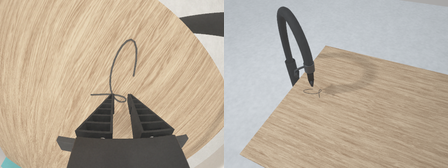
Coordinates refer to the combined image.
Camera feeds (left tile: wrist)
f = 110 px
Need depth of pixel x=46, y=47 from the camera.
19.1 cm
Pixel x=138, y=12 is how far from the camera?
16.4 cm
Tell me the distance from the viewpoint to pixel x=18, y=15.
15.3 cm
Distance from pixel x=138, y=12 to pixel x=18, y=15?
26.8 cm
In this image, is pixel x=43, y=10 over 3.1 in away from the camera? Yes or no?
yes
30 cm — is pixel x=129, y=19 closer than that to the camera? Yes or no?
yes
